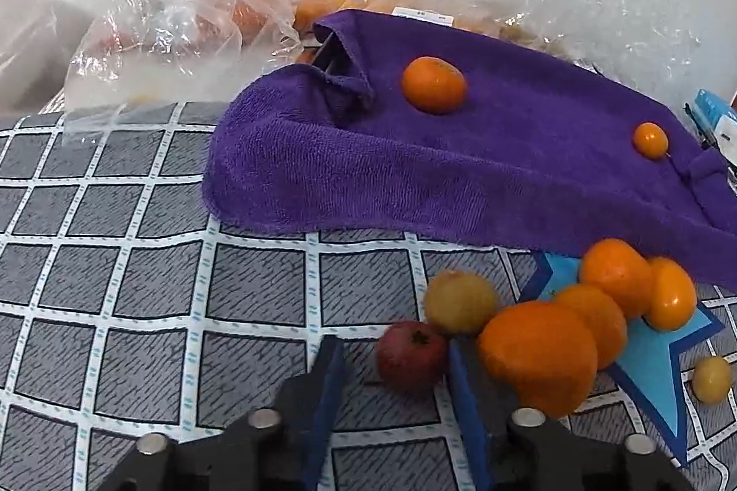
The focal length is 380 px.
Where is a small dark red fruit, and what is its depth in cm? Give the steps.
Pixel: (411, 351)
Edge pixels: (411, 321), (411, 392)
Size in the image = 392 - 321 = 71 px
Real size: about 2.3 cm
Distance from the camera = focal length * real size / size in the image = 380 * 2.3 / 71 = 12.3 cm
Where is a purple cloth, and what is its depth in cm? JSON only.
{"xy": [535, 131], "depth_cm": 24.6}
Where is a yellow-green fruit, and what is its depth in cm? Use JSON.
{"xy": [460, 301], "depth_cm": 12.4}
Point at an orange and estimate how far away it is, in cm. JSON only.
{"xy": [597, 310], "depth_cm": 12.0}
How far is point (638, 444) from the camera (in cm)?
6.3
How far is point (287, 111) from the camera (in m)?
0.147
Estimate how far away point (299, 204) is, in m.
0.150
